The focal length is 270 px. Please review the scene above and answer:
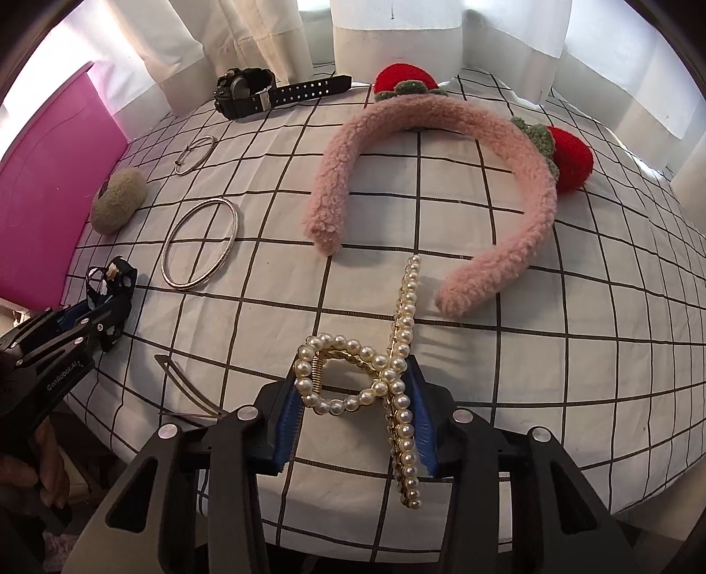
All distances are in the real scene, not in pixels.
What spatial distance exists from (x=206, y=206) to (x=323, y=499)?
209 millimetres

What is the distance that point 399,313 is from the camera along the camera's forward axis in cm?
12.0

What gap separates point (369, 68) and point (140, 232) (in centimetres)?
26.4

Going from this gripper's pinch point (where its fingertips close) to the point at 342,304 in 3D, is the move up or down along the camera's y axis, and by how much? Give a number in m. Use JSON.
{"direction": "up", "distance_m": 0.035}

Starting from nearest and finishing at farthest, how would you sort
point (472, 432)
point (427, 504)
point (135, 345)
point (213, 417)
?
1. point (472, 432)
2. point (427, 504)
3. point (213, 417)
4. point (135, 345)

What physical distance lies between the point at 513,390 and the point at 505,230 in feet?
0.308

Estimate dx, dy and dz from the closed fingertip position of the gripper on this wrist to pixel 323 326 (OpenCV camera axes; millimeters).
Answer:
(-17, -24, 9)

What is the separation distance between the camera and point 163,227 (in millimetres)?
181

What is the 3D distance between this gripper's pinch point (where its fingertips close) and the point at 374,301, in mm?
39

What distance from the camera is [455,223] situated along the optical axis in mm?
149

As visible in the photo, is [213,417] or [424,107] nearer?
[213,417]

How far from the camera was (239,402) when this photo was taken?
129 mm

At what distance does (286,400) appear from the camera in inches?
3.41

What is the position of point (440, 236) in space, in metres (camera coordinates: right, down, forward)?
(0.049, -0.038, 0.147)

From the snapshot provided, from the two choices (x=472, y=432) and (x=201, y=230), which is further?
(x=201, y=230)

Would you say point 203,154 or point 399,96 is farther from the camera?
point 203,154

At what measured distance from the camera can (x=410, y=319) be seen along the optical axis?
11.5cm

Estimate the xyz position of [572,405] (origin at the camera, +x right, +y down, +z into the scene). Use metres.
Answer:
(0.122, 0.058, 0.107)

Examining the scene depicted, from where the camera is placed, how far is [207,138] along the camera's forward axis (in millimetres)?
218

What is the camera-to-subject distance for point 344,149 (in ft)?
0.487

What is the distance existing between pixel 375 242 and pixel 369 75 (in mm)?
192

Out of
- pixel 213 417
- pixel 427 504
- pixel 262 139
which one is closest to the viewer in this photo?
pixel 427 504

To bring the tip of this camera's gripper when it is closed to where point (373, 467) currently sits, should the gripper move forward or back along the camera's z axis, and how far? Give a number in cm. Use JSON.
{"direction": "back", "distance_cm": 1.9}

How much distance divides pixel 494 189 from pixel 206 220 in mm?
206

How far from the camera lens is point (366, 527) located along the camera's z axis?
0.096m

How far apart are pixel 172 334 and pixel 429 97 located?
241 mm

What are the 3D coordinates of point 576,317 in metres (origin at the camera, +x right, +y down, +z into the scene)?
(0.132, 0.009, 0.122)
